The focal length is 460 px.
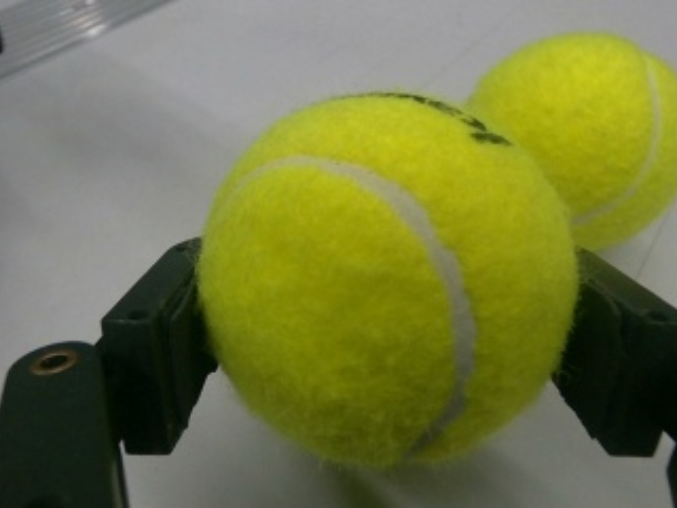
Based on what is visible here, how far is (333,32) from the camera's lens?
272 mm

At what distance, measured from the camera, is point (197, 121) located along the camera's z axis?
0.219 meters

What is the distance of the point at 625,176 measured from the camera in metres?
0.113

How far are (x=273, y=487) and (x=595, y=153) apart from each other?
11.4 centimetres

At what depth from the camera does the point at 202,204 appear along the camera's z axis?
18.2 cm

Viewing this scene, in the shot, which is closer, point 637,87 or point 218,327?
point 218,327

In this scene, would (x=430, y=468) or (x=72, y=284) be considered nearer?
(x=430, y=468)

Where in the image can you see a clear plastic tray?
(15, 41)

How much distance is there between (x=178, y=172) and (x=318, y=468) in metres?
0.135

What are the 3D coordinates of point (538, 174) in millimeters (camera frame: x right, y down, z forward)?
(27, -11, 61)

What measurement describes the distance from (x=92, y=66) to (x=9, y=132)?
2.52 inches

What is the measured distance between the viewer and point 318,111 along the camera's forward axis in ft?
0.201

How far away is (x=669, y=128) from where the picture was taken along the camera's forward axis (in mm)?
113

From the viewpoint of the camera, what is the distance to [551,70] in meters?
0.117

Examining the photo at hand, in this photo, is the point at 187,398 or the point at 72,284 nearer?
the point at 187,398

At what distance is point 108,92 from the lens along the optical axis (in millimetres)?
239

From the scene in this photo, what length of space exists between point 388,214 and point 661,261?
0.147 meters

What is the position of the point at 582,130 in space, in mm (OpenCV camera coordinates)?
(59, -30, 112)
